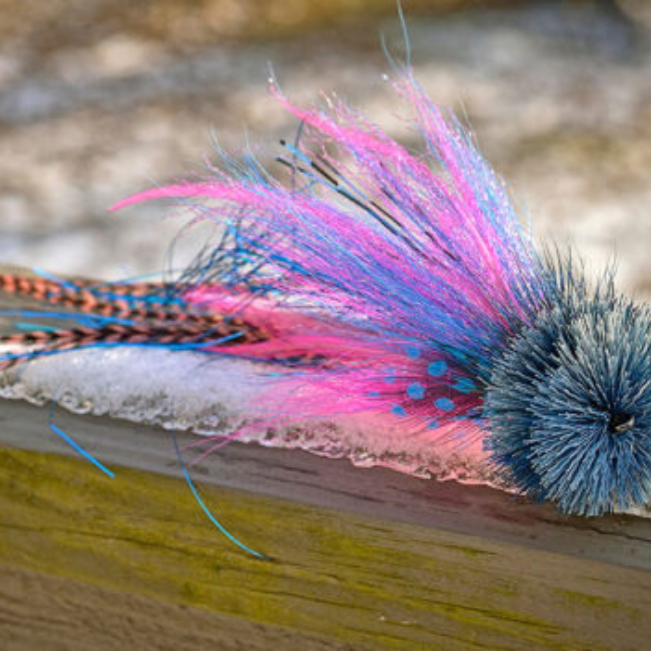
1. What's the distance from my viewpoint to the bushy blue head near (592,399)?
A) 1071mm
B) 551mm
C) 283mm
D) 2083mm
C) 283mm
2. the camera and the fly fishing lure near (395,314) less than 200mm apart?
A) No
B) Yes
A) No
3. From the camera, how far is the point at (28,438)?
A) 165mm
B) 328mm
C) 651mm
B) 328mm
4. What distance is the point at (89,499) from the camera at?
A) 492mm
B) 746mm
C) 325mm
C) 325mm
